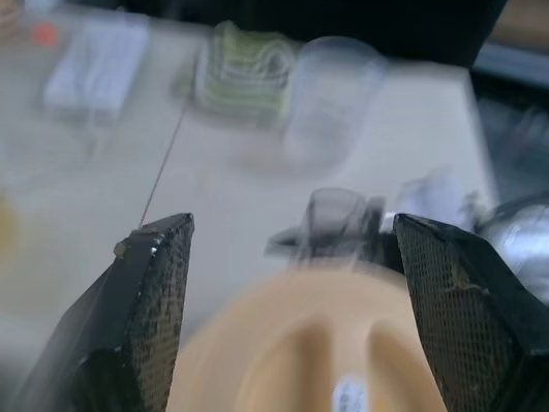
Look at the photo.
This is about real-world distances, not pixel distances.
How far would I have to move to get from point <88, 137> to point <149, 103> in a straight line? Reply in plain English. The distance is about 0.086 m.
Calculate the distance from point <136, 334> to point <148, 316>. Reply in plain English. Estimated: 0.005 m.
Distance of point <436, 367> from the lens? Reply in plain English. 0.082 m.
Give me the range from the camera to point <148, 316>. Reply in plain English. I'd estimate 0.065 m.
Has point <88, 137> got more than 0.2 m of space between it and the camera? yes
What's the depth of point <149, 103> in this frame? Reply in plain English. About 0.488 m from the camera.
